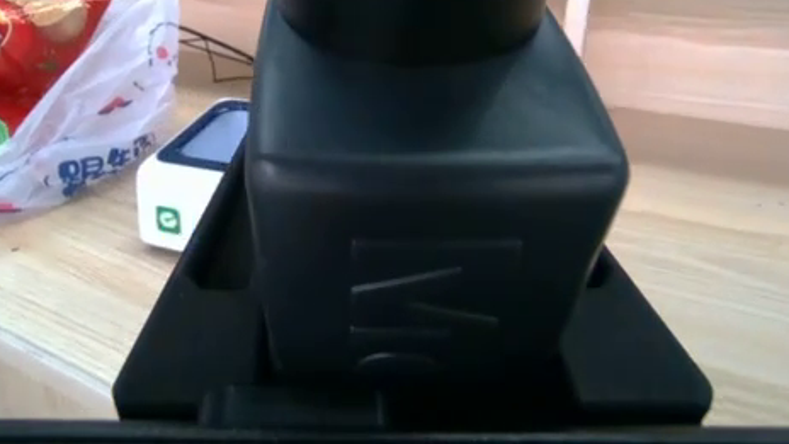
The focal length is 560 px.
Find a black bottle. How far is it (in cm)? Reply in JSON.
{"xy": [437, 176], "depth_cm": 5.5}
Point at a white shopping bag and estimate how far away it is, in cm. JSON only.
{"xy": [87, 133], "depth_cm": 42.3}
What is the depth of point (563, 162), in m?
0.055
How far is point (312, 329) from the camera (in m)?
0.067
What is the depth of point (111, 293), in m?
0.302
